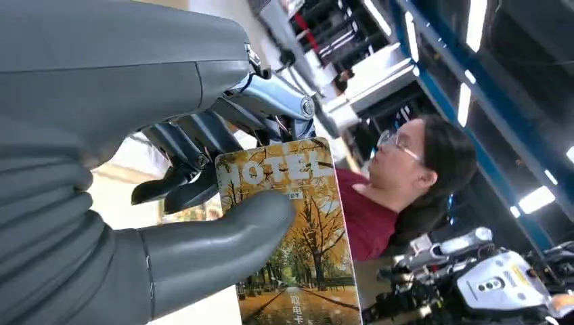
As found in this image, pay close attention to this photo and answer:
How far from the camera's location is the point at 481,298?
1.174 m

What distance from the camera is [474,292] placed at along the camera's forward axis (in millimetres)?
1200

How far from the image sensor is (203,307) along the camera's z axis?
38.8cm

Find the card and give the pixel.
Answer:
(305,223)

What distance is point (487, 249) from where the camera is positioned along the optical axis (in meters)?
1.294

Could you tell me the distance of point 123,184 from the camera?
1.196 feet
